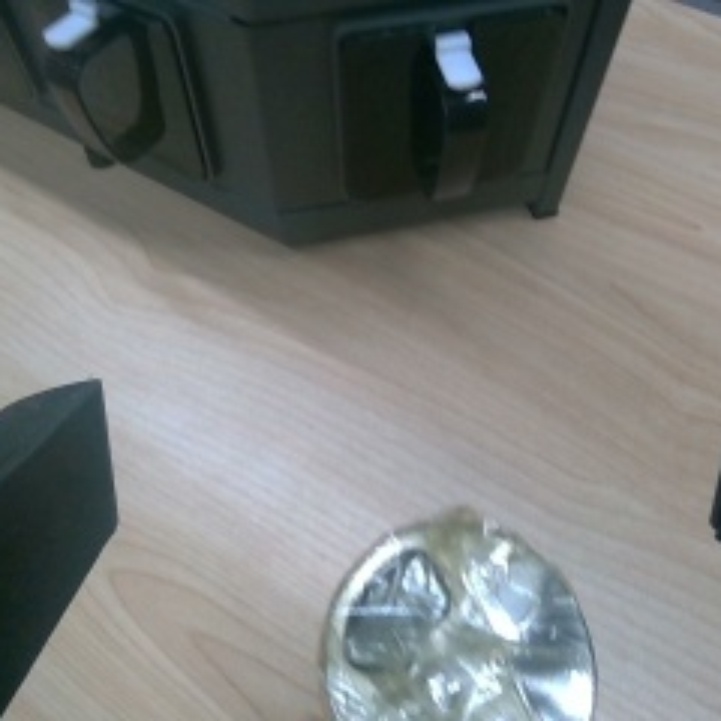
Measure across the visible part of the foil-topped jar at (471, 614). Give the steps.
Actual size ~ 5.0 cm
Edge pixels: (328, 614), (581, 614)
Size in pixels = 581 - 328 = 253 px
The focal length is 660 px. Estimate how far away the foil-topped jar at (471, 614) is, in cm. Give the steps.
Distance = focal length * actual size / size in pixels = 660 * 5.0 / 253 = 13.0 cm
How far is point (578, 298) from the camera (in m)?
0.30
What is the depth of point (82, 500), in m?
0.08
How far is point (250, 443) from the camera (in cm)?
26.1
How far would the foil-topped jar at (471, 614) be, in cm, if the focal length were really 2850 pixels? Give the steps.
Distance = focal length * actual size / size in pixels = 2850 * 5.0 / 253 = 56.3 cm
